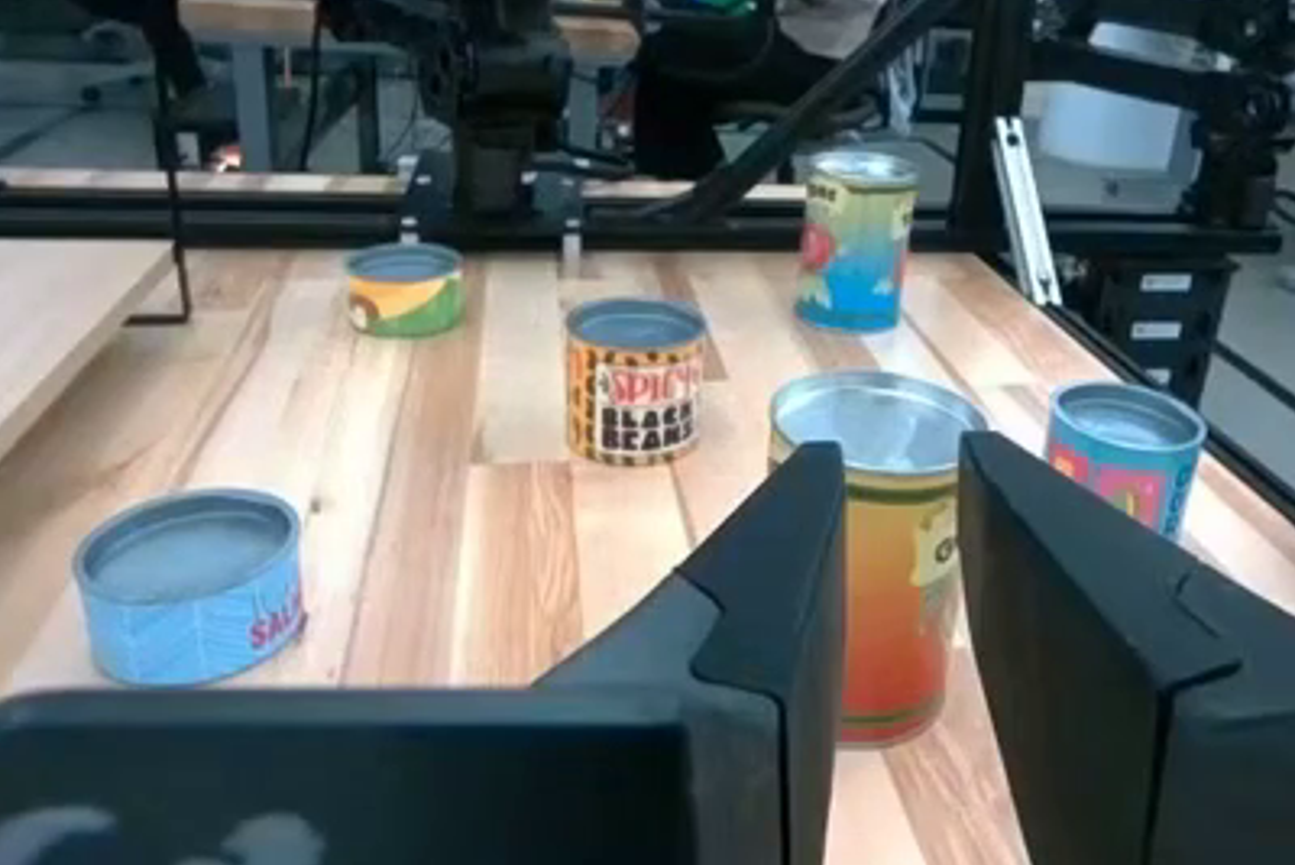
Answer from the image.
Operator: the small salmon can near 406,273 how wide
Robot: Maybe 5.9 cm.
